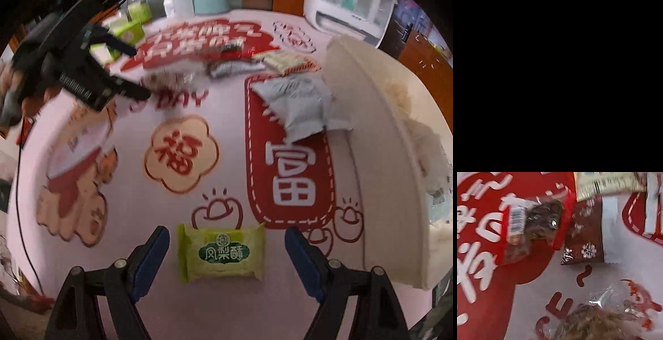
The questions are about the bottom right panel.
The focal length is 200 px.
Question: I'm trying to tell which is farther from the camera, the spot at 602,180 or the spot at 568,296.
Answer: spot at 602,180

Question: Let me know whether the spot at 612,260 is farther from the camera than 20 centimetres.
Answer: no

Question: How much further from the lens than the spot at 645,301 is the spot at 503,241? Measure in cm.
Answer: 6.7

